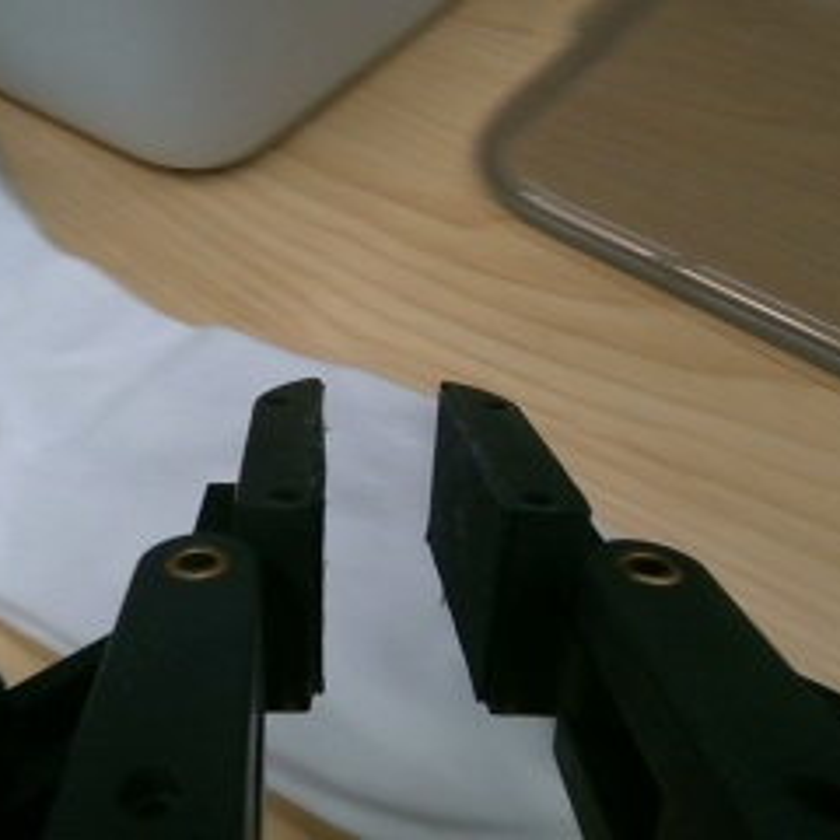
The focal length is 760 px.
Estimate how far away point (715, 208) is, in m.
0.225
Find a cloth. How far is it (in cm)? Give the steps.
Position in the image: (12, 414)
Opposite edges: (51, 647), (248, 341)
Size in pixels = sqrt((248 - 51)**2 + (647 - 341)**2) = 364 px
True size ~ 8.5 cm
Distance from the camera = focal length * true size / size in pixels = 760 * 8.5 / 364 = 17.7 cm
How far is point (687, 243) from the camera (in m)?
0.218
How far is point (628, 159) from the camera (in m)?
0.238
